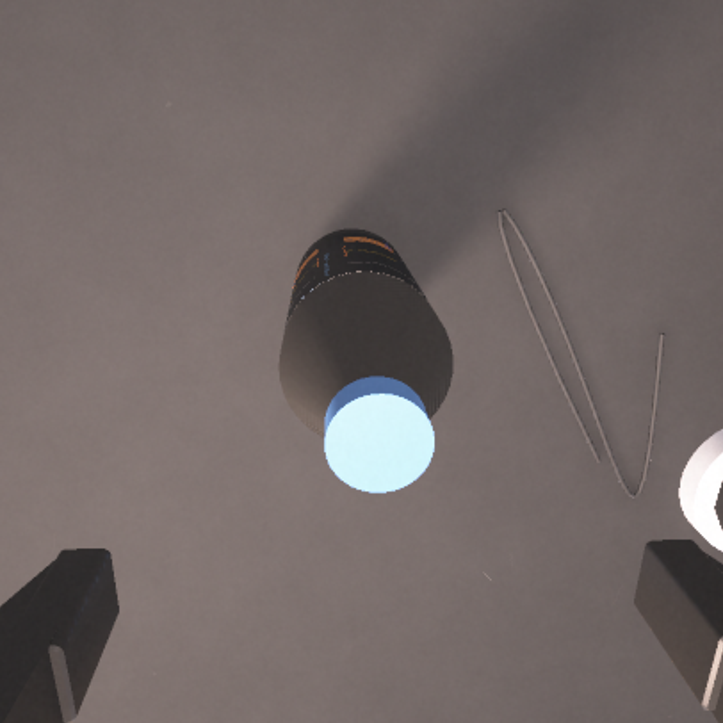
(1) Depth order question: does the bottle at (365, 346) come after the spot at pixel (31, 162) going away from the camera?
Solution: No
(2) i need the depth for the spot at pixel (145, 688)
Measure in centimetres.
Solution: 45.0 cm
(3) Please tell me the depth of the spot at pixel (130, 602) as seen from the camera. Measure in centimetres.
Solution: 42.5 cm
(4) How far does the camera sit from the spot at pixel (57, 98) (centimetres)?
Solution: 31.9 cm
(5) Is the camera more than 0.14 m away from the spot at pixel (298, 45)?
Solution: Yes
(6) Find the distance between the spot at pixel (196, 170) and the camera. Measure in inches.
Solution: 13.2 in
